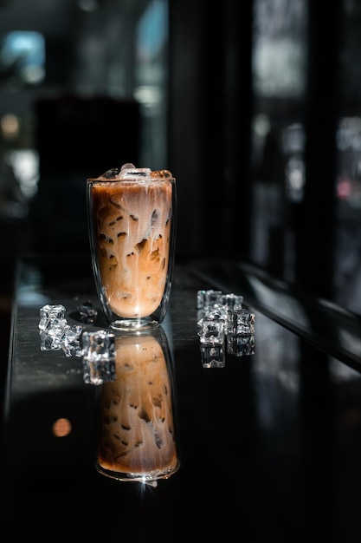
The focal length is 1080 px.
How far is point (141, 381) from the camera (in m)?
0.790
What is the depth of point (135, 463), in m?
0.657
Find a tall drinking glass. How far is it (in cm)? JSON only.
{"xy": [132, 245], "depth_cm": 99.0}
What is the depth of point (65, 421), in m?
0.705
